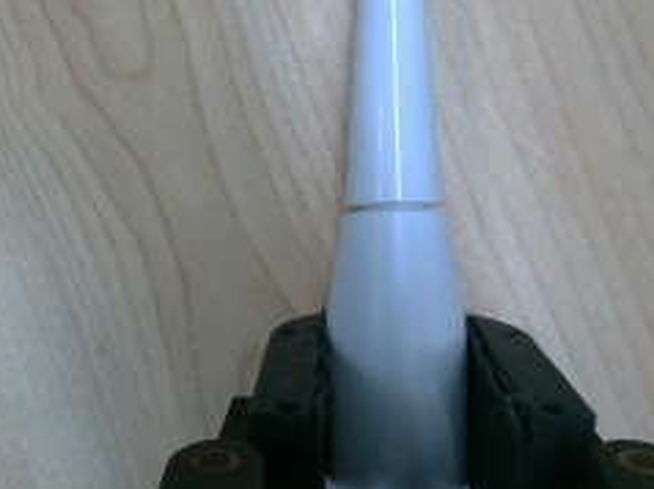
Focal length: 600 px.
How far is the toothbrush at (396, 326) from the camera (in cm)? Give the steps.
Actual size ~ 1.9 cm
Opposite edges: (331, 326), (463, 326)
Size in pixels = 463 - 331 = 132 px
Depth = focal length * actual size / size in pixels = 600 * 1.9 / 132 = 8.6 cm
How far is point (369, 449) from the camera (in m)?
0.082
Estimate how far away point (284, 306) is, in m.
0.111
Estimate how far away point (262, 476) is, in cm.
6.6
